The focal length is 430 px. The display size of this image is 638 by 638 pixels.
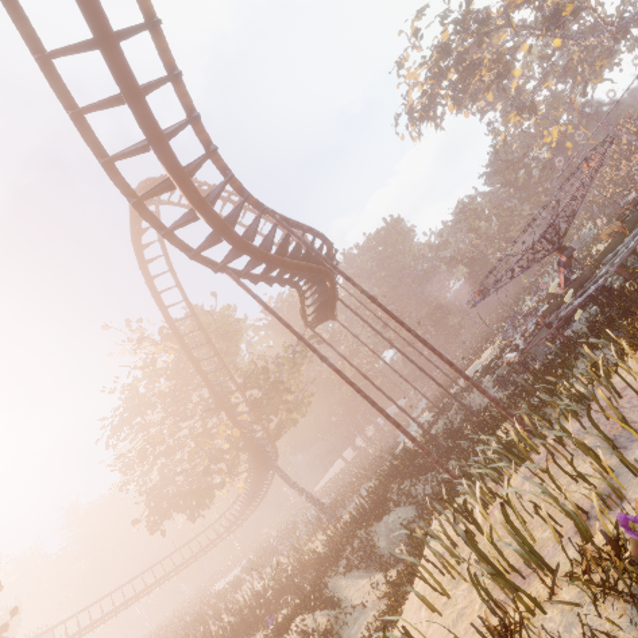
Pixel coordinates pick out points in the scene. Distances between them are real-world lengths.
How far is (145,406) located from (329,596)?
1824 centimetres

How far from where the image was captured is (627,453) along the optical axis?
6.49m

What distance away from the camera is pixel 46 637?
4340cm

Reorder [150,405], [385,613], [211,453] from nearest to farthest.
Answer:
[385,613] < [211,453] < [150,405]

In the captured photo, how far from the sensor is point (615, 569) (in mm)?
3888

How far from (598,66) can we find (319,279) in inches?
1971

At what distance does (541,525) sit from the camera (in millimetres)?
6610

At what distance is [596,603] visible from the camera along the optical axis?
13.1 feet

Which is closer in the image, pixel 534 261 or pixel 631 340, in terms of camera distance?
pixel 631 340

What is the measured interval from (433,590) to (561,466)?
334cm

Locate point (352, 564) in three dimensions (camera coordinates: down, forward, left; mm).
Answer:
(9301, 16275, -1314)

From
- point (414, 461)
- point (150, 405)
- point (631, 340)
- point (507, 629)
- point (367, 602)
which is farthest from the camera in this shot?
point (150, 405)

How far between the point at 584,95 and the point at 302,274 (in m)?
48.8

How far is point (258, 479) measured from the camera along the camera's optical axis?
35.0m

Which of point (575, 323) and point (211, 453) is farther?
point (211, 453)

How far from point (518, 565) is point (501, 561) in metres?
0.52

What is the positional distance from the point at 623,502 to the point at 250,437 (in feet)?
85.2

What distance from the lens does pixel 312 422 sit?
71.9 m

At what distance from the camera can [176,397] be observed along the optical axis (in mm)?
27944

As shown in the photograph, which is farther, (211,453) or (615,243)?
(211,453)

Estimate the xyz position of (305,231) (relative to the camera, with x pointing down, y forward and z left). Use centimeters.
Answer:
(-282, 1395, 40)

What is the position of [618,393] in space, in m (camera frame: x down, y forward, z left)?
(1.57, 8.70, -6.32)

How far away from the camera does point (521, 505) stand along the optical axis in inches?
288
